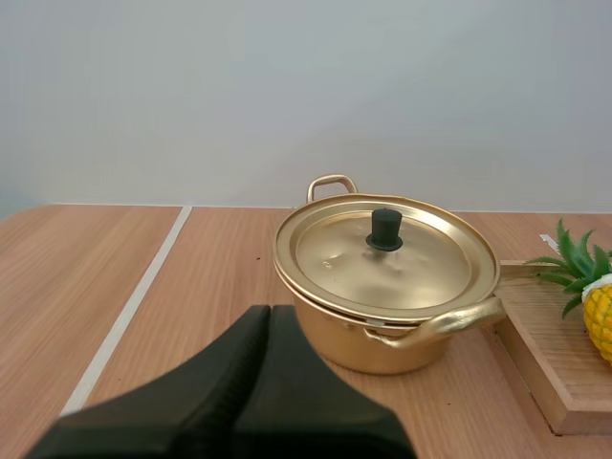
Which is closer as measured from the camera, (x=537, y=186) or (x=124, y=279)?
(x=124, y=279)

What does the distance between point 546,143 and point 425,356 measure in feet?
1.144

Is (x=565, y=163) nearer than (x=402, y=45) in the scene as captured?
No

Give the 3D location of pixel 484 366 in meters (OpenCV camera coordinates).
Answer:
(0.133, 0.109, 0.283)

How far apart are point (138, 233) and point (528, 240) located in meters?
0.465

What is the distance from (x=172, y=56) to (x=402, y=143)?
0.927ft

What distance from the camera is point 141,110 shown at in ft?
1.432

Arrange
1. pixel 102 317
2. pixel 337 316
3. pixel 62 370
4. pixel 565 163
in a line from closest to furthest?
pixel 337 316 < pixel 62 370 < pixel 102 317 < pixel 565 163

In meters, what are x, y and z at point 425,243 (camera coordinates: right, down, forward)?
(0.090, 0.015, 0.294)

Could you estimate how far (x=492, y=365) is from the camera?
28.4 cm

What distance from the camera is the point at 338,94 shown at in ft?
1.408

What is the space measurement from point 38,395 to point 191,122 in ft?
1.012

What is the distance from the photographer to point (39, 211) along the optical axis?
1.569 feet

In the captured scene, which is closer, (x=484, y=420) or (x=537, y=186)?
(x=484, y=420)

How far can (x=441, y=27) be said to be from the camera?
39.5 cm

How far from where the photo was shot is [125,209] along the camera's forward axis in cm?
48.7

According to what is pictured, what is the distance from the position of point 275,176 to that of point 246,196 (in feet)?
0.162

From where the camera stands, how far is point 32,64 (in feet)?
1.346

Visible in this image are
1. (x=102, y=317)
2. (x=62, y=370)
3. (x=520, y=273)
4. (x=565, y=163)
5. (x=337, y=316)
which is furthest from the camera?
(x=565, y=163)

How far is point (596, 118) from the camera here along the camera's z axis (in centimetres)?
44.5

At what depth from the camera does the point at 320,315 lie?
0.243 m

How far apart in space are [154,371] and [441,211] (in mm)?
270

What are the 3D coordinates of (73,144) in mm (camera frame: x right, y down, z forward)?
(-293, -98, 456)
